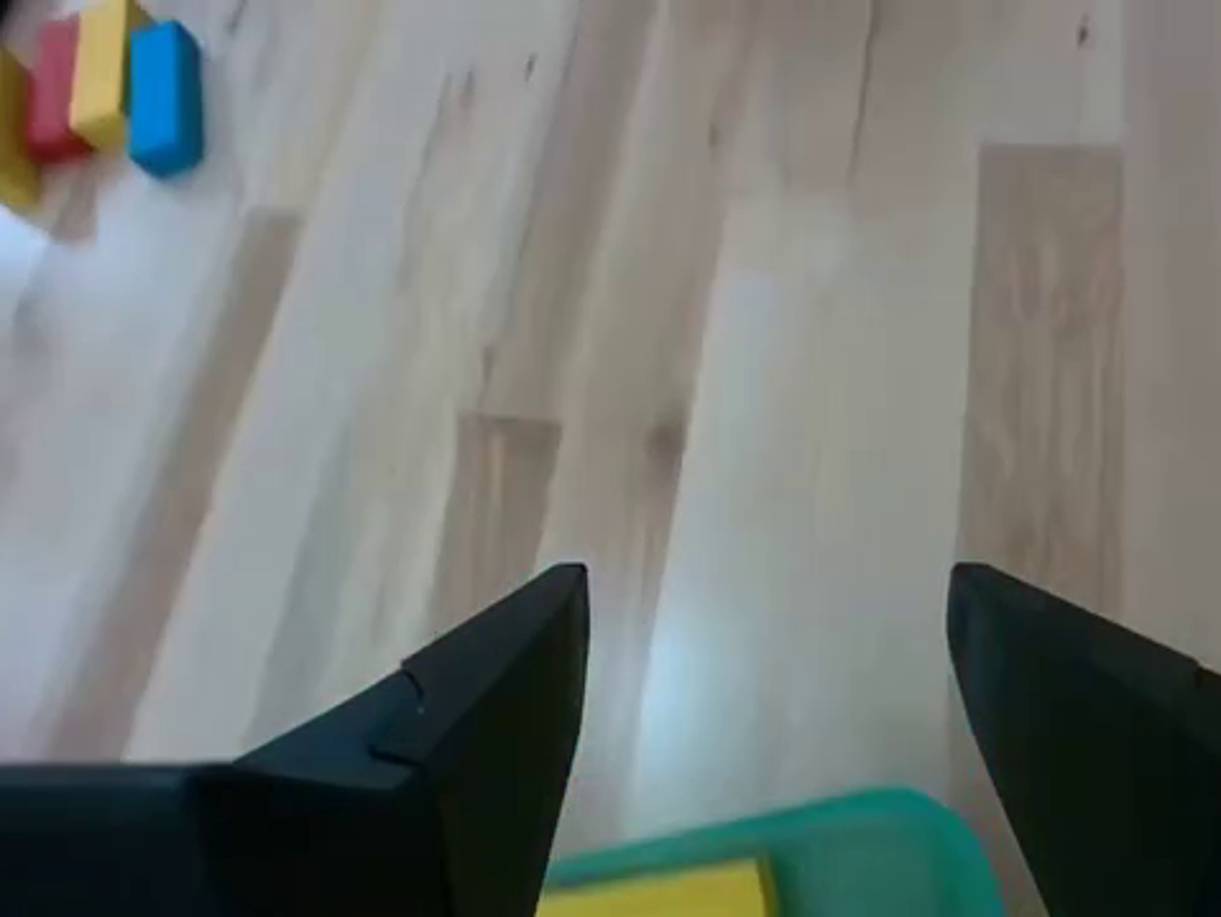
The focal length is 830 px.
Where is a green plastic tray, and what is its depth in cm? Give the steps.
Position in the image: (890, 823)
Edge pixels: (583, 854), (982, 854)
Apparent span = 982 - 583 = 399 px
Real span ~ 10.9 cm
Depth = focal length * real span / apparent span = 830 * 10.9 / 399 = 22.7 cm
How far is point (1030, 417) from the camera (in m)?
0.253
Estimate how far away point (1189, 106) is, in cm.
27.8
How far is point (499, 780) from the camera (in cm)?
7.2
